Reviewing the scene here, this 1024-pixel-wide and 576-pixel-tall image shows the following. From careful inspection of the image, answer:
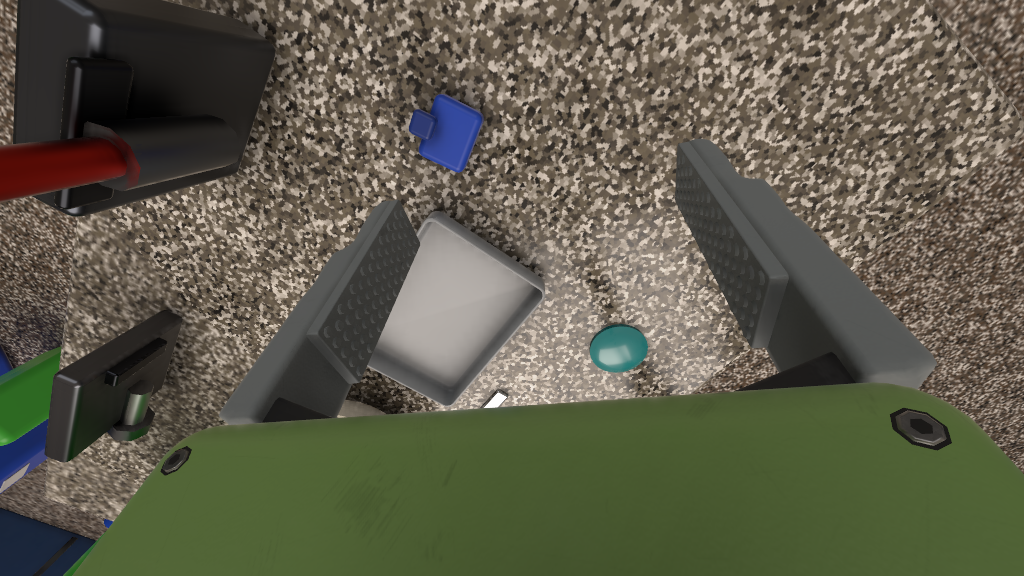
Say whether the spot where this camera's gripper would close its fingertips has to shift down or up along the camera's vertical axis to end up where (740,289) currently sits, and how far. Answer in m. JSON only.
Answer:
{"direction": "down", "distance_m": 0.034}

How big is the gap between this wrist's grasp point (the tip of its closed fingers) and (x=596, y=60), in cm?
23.3

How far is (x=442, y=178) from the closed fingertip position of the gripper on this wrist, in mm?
239

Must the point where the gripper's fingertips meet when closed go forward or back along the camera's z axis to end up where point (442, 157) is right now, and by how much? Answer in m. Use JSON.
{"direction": "forward", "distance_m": 0.185}

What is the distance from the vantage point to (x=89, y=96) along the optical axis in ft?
0.622

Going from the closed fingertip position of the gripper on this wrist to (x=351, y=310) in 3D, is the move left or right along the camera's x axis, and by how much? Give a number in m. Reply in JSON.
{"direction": "left", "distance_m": 0.055}

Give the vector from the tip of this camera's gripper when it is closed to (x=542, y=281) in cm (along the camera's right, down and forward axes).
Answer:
(2.4, 2.7, 24.7)

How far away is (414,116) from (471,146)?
0.169ft

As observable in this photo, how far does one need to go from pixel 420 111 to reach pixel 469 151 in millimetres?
50

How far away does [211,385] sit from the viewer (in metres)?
0.498

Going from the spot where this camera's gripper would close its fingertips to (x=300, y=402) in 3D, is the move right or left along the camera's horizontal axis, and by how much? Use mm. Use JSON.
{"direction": "left", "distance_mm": 59}

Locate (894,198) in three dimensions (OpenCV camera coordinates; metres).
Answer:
(0.354, -0.083, 0.346)

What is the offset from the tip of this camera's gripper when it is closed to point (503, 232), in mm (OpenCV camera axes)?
(-17, -23, 237)

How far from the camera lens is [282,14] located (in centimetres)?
30.3

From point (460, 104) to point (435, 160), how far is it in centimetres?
5.1

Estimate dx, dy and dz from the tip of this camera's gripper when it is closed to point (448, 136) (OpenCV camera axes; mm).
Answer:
(-62, -96, 177)

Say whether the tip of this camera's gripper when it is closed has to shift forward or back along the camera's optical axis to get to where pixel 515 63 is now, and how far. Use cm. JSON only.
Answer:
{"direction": "forward", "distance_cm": 16.9}

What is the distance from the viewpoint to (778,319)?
0.078 metres

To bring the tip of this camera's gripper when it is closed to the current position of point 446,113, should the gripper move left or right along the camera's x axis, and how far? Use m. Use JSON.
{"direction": "left", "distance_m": 0.063}

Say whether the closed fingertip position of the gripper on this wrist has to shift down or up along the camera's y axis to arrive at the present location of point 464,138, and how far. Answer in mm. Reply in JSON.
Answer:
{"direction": "up", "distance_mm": 94}
